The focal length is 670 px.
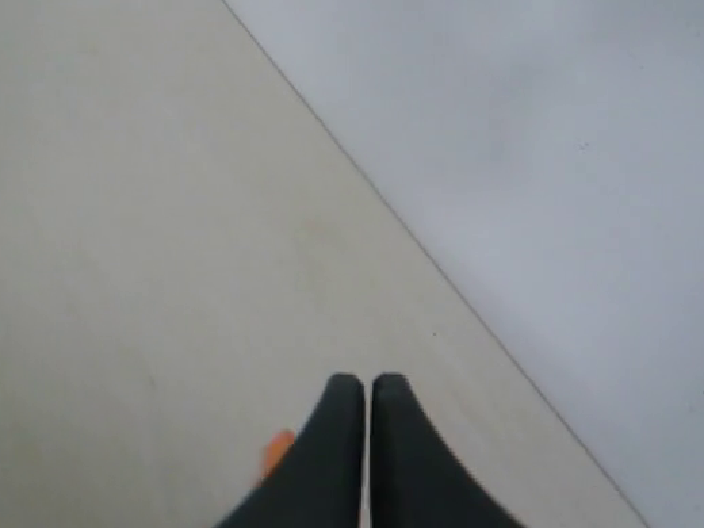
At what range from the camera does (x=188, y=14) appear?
685mm

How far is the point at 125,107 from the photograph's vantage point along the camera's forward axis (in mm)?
576

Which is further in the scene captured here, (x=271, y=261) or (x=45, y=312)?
(x=271, y=261)

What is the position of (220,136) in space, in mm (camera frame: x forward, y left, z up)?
(577, 113, 110)

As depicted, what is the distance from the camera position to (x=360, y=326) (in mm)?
478

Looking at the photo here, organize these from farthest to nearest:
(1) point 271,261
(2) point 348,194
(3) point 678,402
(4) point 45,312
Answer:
(2) point 348,194
(1) point 271,261
(4) point 45,312
(3) point 678,402

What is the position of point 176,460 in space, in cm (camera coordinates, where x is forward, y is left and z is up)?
(39.3, 10.0, -11.3)

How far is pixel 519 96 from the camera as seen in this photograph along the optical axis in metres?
0.40

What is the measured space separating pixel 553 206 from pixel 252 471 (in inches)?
9.39

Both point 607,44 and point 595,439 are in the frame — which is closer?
point 607,44

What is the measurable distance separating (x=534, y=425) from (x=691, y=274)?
16.6cm

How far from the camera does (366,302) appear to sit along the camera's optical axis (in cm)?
49.2

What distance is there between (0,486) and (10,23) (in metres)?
0.44

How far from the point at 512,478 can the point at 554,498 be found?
2.9cm

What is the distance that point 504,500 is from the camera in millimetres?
418

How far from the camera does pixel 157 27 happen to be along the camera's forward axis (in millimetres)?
659

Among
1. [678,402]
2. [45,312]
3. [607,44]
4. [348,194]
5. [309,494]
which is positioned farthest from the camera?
[348,194]

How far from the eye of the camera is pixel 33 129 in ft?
1.77

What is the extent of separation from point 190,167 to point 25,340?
18.9 centimetres

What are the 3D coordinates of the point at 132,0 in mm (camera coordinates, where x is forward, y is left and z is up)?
(680, 221, 266)

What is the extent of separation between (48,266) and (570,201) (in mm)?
342

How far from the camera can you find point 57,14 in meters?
0.64
